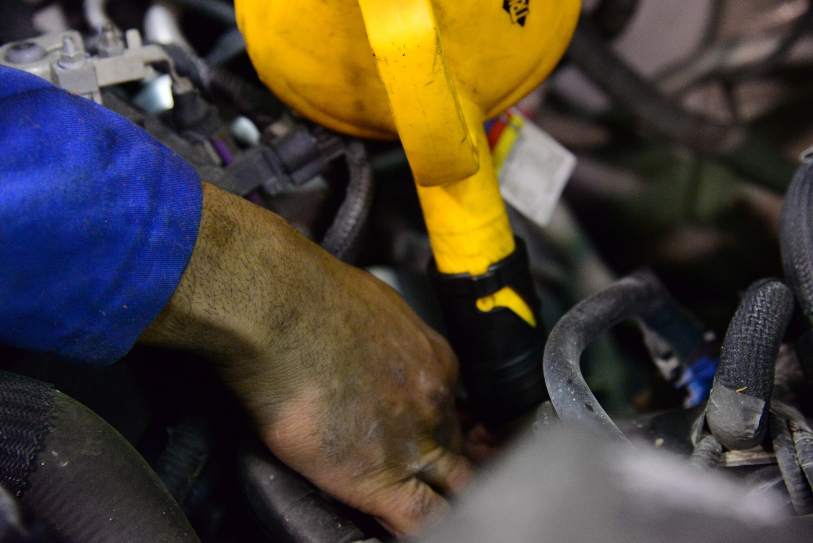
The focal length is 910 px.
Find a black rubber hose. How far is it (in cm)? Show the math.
Location: (674, 114)
Edges: (570, 45), (787, 185)
Apparent size = √((787 - 570)² + (185 - 45)²) = 258 px
Physical size ≈ 13.9 cm
Depth = focal length × physical size / apparent size = 910 × 13.9 / 258 = 49.0 cm
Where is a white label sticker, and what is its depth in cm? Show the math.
Location: (535, 172)
Edges: (535, 124), (536, 223)
Apparent size = √((536 - 535)² + (223 - 124)²) = 99 px
Physical size ≈ 4.3 cm
Depth = focal length × physical size / apparent size = 910 × 4.3 / 99 = 39.5 cm
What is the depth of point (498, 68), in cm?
31.4
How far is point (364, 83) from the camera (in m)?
0.309
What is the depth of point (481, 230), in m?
0.322
